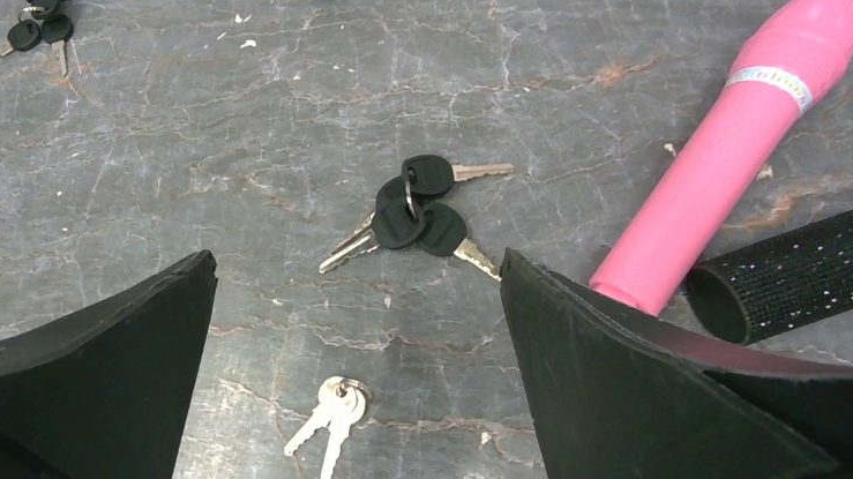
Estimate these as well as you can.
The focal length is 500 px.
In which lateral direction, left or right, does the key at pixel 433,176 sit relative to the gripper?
Right
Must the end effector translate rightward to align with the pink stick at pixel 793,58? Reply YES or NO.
YES
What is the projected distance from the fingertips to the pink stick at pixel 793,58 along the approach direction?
Approx. 13.0 centimeters
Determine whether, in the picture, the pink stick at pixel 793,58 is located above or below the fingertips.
Above
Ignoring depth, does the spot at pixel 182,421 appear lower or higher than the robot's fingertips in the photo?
Lower
